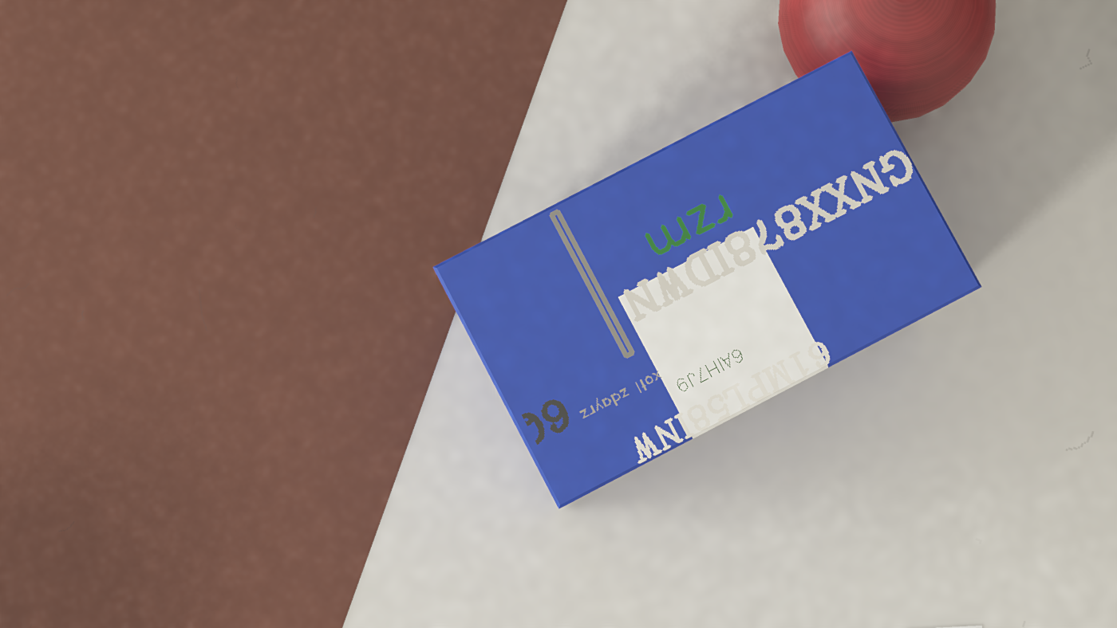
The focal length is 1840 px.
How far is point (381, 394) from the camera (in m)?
0.56
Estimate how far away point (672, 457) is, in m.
0.55
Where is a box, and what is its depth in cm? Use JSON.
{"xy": [705, 279], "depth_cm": 47.2}
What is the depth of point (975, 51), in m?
0.52
